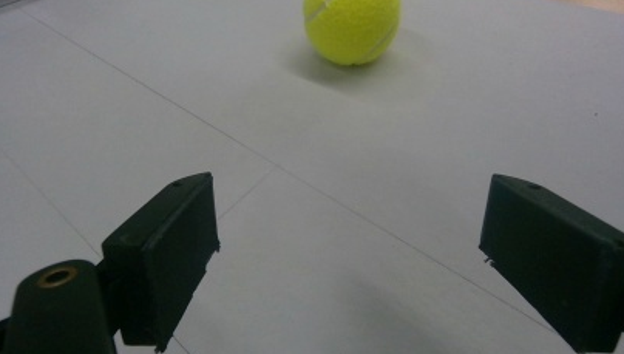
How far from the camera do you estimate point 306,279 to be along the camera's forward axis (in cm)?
14.9

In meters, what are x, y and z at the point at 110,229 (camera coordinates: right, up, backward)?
(-0.100, -0.026, -0.168)

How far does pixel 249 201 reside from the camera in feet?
0.579

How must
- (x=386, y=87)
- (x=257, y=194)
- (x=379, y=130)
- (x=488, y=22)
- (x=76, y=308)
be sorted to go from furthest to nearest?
(x=488, y=22) > (x=386, y=87) > (x=379, y=130) > (x=257, y=194) > (x=76, y=308)

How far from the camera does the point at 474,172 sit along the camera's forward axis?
0.597 ft

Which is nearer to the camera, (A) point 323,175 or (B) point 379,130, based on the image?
(A) point 323,175

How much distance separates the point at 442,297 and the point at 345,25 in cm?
16.4

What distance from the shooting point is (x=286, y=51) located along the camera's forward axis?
267 millimetres

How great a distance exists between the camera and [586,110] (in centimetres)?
20.9

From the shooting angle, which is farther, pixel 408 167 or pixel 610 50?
pixel 610 50

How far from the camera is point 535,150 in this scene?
0.190 m

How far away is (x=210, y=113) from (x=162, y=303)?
171 millimetres

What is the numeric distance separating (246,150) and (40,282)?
0.143 meters

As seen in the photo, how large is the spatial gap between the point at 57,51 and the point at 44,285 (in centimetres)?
30.1

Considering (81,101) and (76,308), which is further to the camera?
(81,101)

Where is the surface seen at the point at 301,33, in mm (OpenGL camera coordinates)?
(-8, 122, -285)

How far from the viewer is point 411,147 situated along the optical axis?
0.195 meters

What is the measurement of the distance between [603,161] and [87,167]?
11.53 inches

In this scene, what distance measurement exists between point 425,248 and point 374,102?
0.107 m

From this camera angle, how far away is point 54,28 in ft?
1.004

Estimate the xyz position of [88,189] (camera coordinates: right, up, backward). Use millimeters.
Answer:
(-123, -7, -187)

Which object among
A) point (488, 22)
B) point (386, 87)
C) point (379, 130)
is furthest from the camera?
point (488, 22)

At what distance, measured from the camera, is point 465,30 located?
10.91 inches
